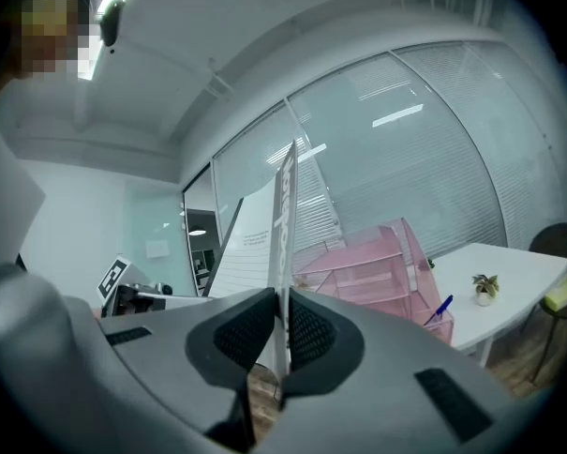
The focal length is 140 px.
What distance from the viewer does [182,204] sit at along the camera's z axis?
1.905 m

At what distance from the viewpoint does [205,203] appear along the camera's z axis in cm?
217.7

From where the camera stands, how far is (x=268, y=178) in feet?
3.600

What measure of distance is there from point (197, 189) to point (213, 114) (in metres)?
1.139

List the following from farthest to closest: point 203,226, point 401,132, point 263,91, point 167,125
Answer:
1. point 203,226
2. point 167,125
3. point 263,91
4. point 401,132

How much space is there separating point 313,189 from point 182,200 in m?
2.066

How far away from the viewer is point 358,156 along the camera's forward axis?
0.763m

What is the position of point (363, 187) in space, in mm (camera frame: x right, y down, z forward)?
(472, -232, 757)

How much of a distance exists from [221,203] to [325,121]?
3.959 ft

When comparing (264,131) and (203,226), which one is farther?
(203,226)

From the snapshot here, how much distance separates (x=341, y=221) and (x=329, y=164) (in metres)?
0.382

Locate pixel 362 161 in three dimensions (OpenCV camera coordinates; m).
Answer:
(0.483, -0.394, 0.754)

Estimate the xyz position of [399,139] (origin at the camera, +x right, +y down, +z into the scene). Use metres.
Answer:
(0.707, -0.522, 0.627)

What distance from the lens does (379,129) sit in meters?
0.685

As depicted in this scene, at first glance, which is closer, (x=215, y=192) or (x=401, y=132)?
(x=401, y=132)

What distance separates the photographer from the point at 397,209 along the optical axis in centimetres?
66.4

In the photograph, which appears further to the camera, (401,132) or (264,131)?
(264,131)

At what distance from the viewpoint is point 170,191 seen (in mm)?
1775

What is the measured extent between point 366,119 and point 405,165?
0.396 meters

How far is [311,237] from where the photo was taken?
3.002ft

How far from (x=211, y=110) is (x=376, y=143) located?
224.6cm

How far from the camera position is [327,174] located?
0.863m

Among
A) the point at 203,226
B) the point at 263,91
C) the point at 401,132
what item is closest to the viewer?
the point at 401,132
